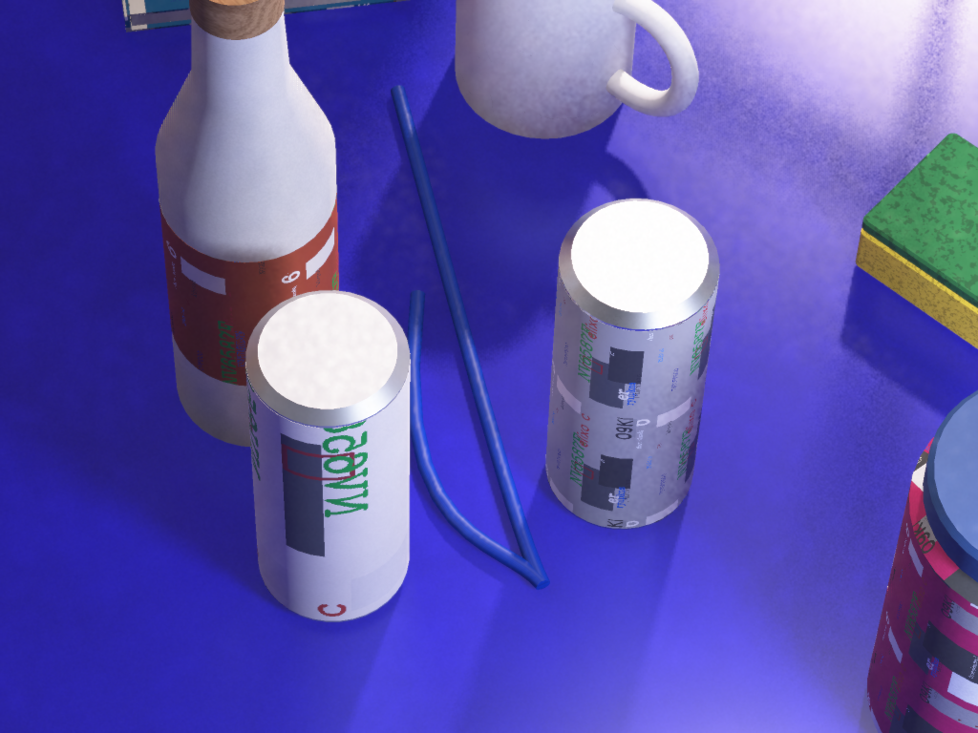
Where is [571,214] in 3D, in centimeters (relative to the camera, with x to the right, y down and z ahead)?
(3.1, -5.7, 134.9)

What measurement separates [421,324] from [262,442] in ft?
0.525

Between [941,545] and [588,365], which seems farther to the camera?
[588,365]

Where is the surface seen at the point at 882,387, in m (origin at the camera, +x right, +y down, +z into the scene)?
(0.144, 0.008, 1.309)

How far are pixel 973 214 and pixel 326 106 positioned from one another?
0.827 ft

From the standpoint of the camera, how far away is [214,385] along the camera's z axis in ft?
4.135

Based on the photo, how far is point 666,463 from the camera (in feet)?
4.061

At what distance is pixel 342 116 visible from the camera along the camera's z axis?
4.503ft

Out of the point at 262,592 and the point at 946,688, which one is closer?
the point at 946,688

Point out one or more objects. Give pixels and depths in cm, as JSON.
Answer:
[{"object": "can", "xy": [629, 362], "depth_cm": 117.9}, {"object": "mug", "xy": [564, 63], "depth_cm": 133.1}]

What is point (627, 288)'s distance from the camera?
116.7 cm

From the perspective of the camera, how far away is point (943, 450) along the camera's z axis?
1118 millimetres

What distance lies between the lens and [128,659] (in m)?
1.239

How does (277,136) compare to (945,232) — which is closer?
(277,136)

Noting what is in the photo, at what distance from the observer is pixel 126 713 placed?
1.227 metres

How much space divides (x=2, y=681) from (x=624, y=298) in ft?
0.847

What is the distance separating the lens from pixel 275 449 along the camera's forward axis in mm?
1162

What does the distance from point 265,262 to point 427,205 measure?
16.0cm
